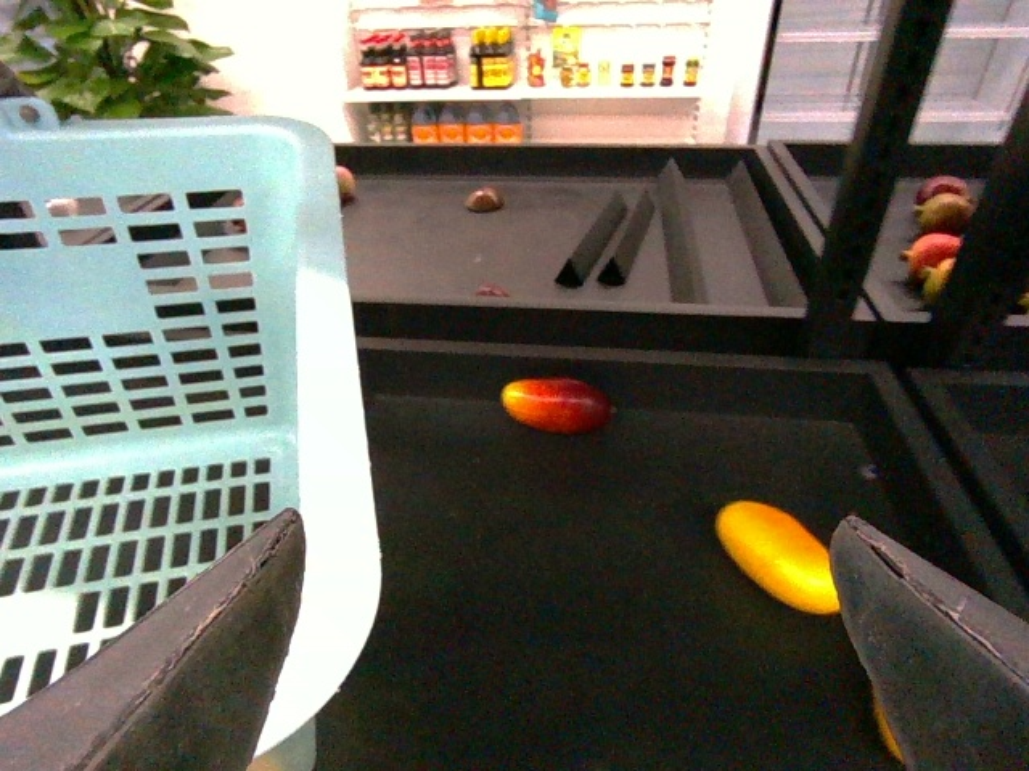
> Quick one: depth of the black post at pixel 869,161 (m)? Use a full sentence.
Measured from the camera, the black post at pixel 869,161 is 0.639 m away.
> Grasp planning: width of the red-blushed mango at pixel 555,403 (m)? Use a full sentence.
The span of the red-blushed mango at pixel 555,403 from edge to edge is 0.064 m.
> How much distance lies between the yellow-orange mango at pixel 775,554 and the black post at pixel 869,161, point to point (m)? Use a full sentence.
The estimated distance from the black post at pixel 869,161 to the yellow-orange mango at pixel 775,554 is 0.408 m.
